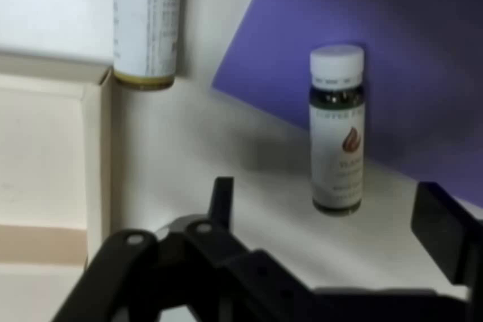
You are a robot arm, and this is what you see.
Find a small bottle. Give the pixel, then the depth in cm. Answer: (336, 157), 19 cm
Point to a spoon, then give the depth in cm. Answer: This image doesn't seem to have a spoon in it.
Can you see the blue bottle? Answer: No
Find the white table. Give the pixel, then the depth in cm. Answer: (203, 122), 19 cm
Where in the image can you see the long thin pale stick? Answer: This photo doesn't show any long thin pale stick.
